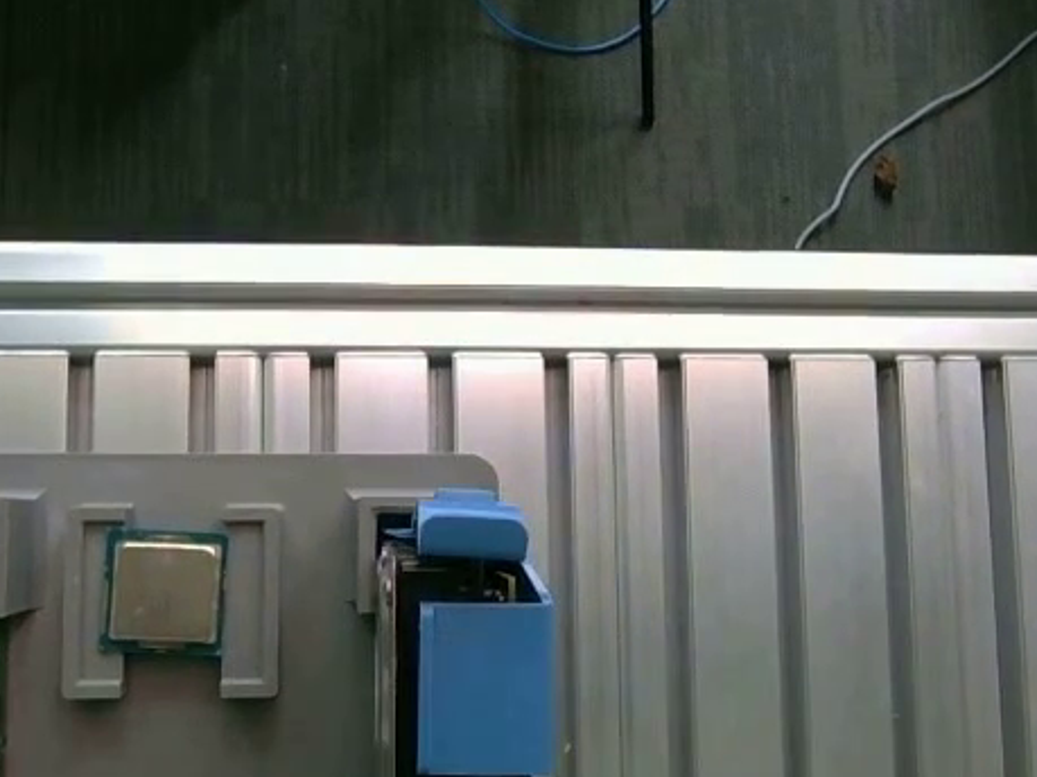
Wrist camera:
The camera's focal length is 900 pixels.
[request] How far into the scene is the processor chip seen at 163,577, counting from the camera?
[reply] ~27.0cm
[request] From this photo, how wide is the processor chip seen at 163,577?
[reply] ~3.4cm
